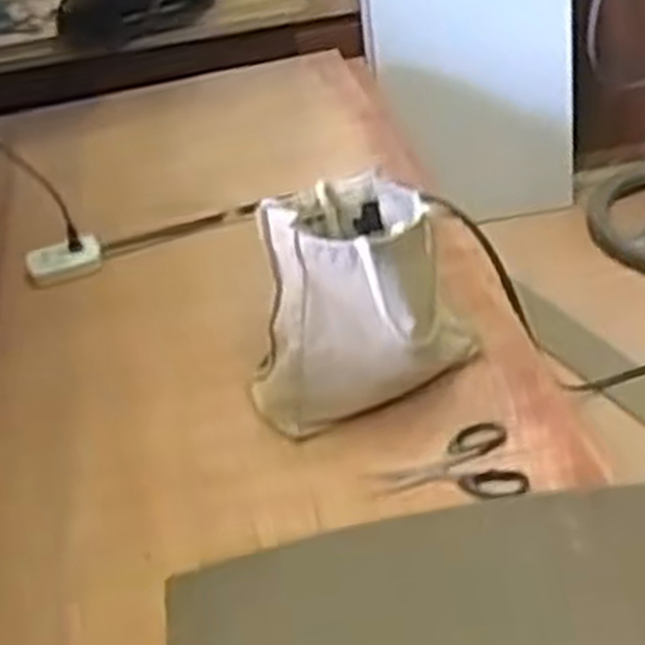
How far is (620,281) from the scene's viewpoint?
5.631 feet

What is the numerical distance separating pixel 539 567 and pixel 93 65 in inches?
48.18

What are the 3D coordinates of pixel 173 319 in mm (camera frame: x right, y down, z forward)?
(-161, -3, 1076)

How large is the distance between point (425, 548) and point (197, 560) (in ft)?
0.579

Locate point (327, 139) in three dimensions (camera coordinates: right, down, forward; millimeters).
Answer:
(6, -249, 1387)

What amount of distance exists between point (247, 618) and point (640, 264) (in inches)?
47.38

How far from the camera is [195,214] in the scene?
122.9 cm

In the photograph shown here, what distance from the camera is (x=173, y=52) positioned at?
1.700 m

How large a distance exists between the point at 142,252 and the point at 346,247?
0.438 meters

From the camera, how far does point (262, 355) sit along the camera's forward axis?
0.991 metres

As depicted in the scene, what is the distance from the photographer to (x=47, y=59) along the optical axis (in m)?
1.629

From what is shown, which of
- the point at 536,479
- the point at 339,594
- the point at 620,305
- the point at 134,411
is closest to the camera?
the point at 339,594

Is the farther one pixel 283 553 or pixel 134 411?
pixel 134 411

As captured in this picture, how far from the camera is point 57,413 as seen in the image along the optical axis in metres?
0.965

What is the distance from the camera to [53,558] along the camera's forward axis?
2.614 ft

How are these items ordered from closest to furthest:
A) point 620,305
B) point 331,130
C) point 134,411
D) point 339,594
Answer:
point 339,594, point 134,411, point 331,130, point 620,305

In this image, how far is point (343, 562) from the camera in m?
0.751

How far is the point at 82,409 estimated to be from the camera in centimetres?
96.7

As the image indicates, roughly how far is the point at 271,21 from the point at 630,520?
3.934 ft

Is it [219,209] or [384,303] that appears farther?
[219,209]

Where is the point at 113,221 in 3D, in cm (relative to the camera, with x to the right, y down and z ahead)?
(-25.1, -12.1, 120.2)

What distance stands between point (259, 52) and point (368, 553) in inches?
45.16
